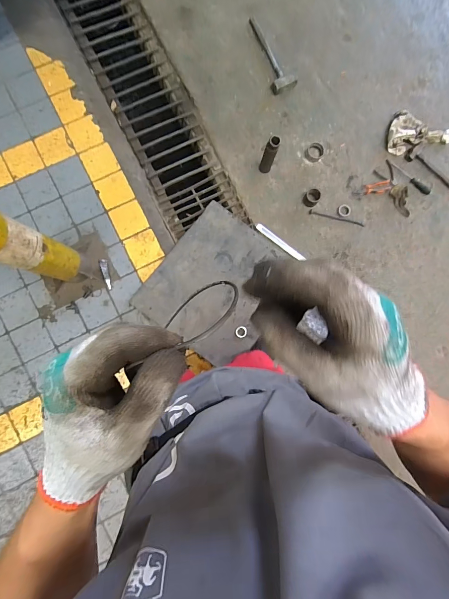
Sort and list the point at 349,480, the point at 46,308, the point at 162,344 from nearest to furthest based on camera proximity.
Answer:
the point at 162,344
the point at 349,480
the point at 46,308

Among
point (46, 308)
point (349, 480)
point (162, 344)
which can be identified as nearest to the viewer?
point (162, 344)

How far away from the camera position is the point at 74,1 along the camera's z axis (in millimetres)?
1446

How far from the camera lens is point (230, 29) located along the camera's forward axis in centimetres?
147.4

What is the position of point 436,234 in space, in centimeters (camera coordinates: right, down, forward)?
(101.7, -31.3, 148.3)

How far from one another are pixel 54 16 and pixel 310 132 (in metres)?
1.250

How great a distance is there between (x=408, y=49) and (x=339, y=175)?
67.6 cm

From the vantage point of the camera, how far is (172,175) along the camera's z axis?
1.518 m

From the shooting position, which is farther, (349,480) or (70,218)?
(70,218)

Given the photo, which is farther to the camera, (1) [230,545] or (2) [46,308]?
(2) [46,308]

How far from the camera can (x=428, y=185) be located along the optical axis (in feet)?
4.799

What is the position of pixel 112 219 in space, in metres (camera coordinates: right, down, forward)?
(-0.508, -0.364, 1.400)

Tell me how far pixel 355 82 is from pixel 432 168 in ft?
1.823

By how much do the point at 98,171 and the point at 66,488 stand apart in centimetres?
144.2

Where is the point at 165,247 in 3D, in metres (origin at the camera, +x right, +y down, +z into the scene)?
(-0.272, -0.239, 1.430)

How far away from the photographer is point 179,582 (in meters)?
0.202

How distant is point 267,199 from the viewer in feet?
4.933

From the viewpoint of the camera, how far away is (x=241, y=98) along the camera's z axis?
4.854 ft

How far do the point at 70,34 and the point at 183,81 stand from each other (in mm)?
541

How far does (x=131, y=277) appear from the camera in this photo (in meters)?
1.410

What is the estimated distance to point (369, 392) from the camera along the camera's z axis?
0.201 metres

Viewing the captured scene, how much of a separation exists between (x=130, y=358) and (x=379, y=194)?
5.276 feet

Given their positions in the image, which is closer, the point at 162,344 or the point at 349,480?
the point at 162,344
